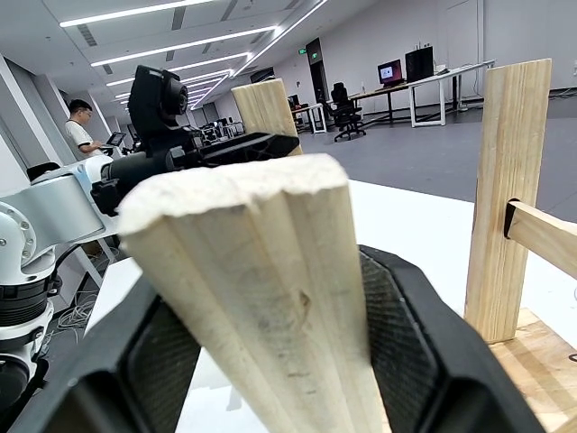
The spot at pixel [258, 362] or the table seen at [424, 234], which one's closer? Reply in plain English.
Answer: The table seen at [424, 234] and the spot at pixel [258, 362] differ in depth, and the closer of them is the spot at pixel [258, 362].
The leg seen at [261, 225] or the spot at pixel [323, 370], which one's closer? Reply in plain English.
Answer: The spot at pixel [323, 370] and the leg seen at [261, 225] differ in depth, and the closer of them is the leg seen at [261, 225].
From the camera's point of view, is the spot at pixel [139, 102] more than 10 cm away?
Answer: yep
